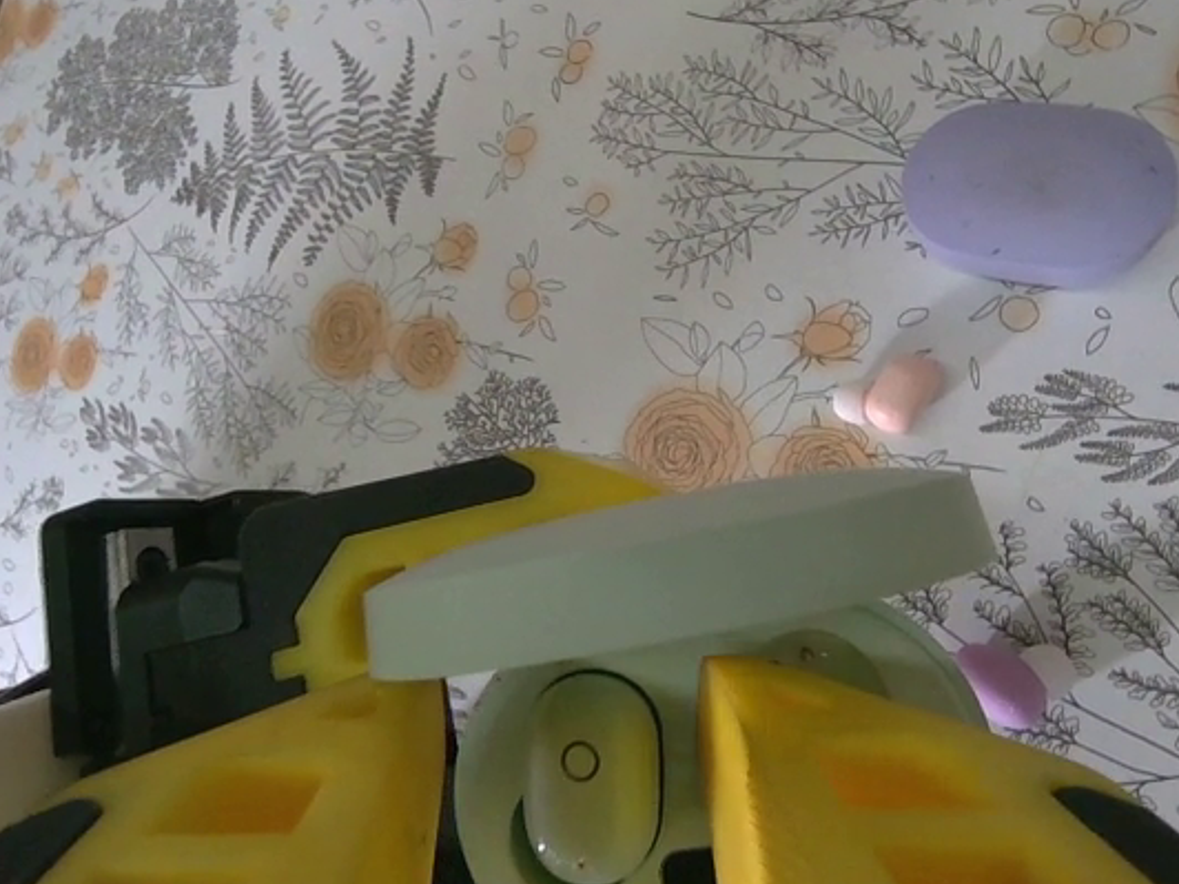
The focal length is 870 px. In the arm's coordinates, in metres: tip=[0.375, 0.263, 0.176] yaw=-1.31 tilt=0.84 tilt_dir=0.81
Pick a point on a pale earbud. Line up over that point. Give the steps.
Pale earbud: pixel (590, 780)
Where the gripper would land: (573, 700)
Offset right in the image ≈ 0.002 m
Offset up in the image ≈ -0.008 m
Image right, in the arm's axes = (cos(yaw), sin(yaw)) = (cos(-1.31), sin(-1.31)) = (0.258, -0.966)
Image up, in the arm's axes = (-sin(yaw), cos(yaw)) = (0.966, 0.258)
Move = offset right * image right + offset up * image up = 0.002 * (0.258, -0.966) + (-0.008) * (0.966, 0.258) = (-0.007, -0.004) m
Target = tip + move = (0.375, 0.263) + (-0.007, -0.004) = (0.368, 0.259) m
Distance to move = sqrt((-0.007)^2 + (-0.004)^2) = 0.008 m
Lined up before moving (within 0.02 m)? 0.008 < 0.02, so yes
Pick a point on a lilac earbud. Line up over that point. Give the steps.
Lilac earbud: pixel (1009, 683)
Where the gripper would land: (573, 700)
Offset right in the image ≈ 0.034 m
Offset up in the image ≈ -0.011 m
Image right, in the arm's axes = (cos(yaw), sin(yaw)) = (cos(-1.31), sin(-1.31)) = (0.258, -0.966)
Image up, in the arm's axes = (-sin(yaw), cos(yaw)) = (0.966, 0.258)
Move = offset right * image right + offset up * image up = 0.034 * (0.258, -0.966) + (-0.011) * (0.966, 0.258) = (-0.002, -0.036) m
Target = tip + move = (0.375, 0.263) + (-0.002, -0.036) = (0.373, 0.227) m
Distance to move = sqrt((-0.002)^2 + (-0.036)^2) = 0.036 m
Lined up before moving (within 0.02 m)? 0.036 >= 0.02, so no
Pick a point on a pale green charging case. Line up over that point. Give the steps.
Pale green charging case: pixel (852, 628)
Where the gripper would land: (573, 700)
Offset right in the image ≈ 0.028 m
Offset up in the image ≈ 0.007 m
Image right, in the arm's axes = (cos(yaw), sin(yaw)) = (cos(-1.31), sin(-1.31)) = (0.258, -0.966)
Image up, in the arm's axes = (-sin(yaw), cos(yaw)) = (0.966, 0.258)
Move = offset right * image right + offset up * image up = 0.028 * (0.258, -0.966) + 0.007 * (0.966, 0.258) = (0.014, -0.025) m
Target = tip + move = (0.375, 0.263) + (0.014, -0.025) = (0.389, 0.238) m
Distance to move = sqrt(0.014^2 + (-0.025)^2) = 0.029 m
Lined up before moving (within 0.02 m)? 0.029 >= 0.02, so no
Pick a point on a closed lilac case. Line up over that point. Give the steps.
Closed lilac case: pixel (1042, 191)
Where the gripper would land: (573, 700)
Offset right in the image ≈ 0.057 m
Offset up in the image ≈ 0.100 m
Image right, in the arm's axes = (cos(yaw), sin(yaw)) = (cos(-1.31), sin(-1.31)) = (0.258, -0.966)
Image up, in the arm's axes = (-sin(yaw), cos(yaw)) = (0.966, 0.258)
Move = offset right * image right + offset up * image up = 0.057 * (0.258, -0.966) + 0.100 * (0.966, 0.258) = (0.111, -0.029) m
Target = tip + move = (0.375, 0.263) + (0.111, -0.029) = (0.486, 0.234) m
Distance to move = sqrt(0.111^2 + (-0.029)^2) = 0.115 m
Lined up before moving (within 0.02 m)? 0.115 >= 0.02, so no
